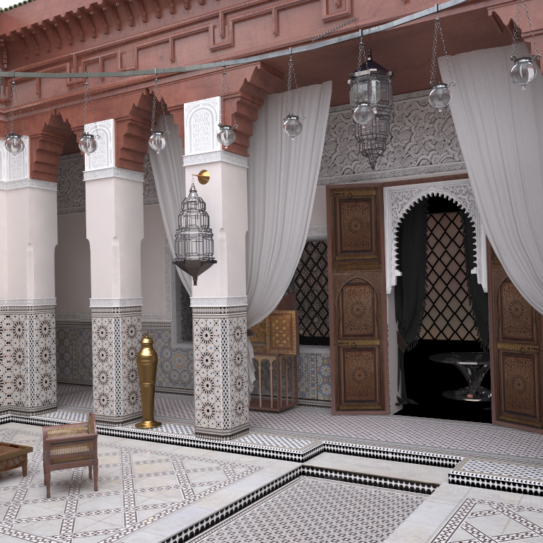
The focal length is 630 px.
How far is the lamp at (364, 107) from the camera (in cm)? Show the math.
Endpoints: (361, 29), (360, 124)
Physical size ≈ 36.0 cm
Size in pixels = √((361 - 360)² + (124 - 29)²) = 95 px
Depth = focal length × physical size / size in pixels = 630 × 36.0 / 95 = 238.7 cm
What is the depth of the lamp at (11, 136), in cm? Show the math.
Endpoints: (14, 76), (11, 153)
Physical size ≈ 33.4 cm
Size in pixels = √((14 - 11)² + (153 - 76)²) = 77 px
Depth = focal length × physical size / size in pixels = 630 × 33.4 / 77 = 273.3 cm
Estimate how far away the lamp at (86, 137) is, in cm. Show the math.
Endpoints: (87, 78), (80, 149)
Physical size ≈ 31.5 cm
Size in pixels = √((87 - 80)² + (149 - 78)²) = 71 px
Depth = focal length × physical size / size in pixels = 630 × 31.5 / 71 = 279.5 cm
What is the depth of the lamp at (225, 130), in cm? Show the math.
Endpoints: (225, 66), (219, 142)
Physical size ≈ 32.5 cm
Size in pixels = √((225 - 219)² + (142 - 66)²) = 76 px
Depth = focal length × physical size / size in pixels = 630 × 32.5 / 76 = 269.4 cm
